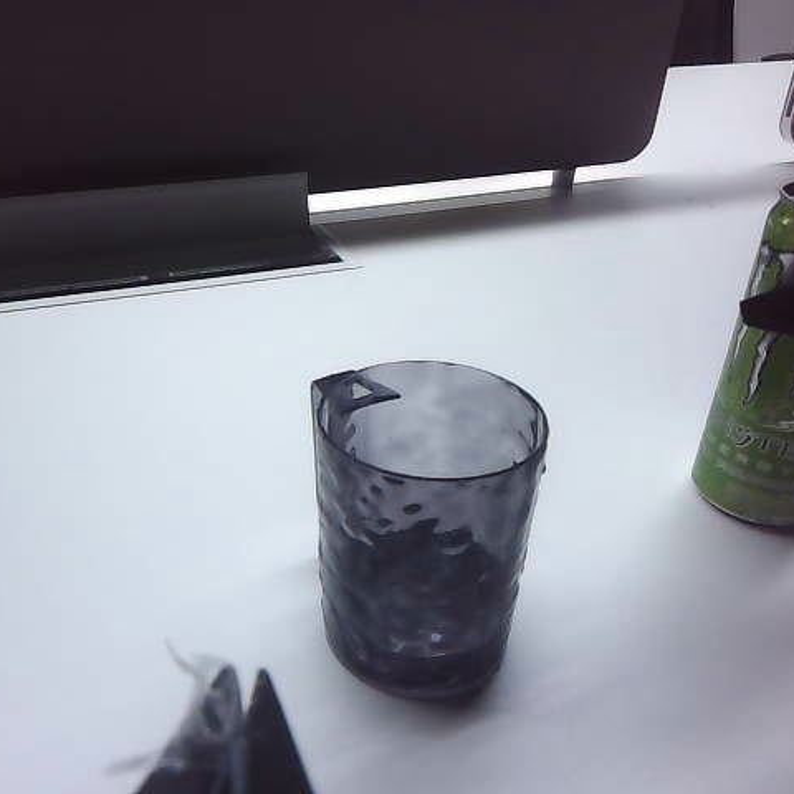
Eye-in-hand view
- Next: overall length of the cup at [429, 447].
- Around 12.1 cm
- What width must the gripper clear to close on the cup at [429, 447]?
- Around 6.9 cm
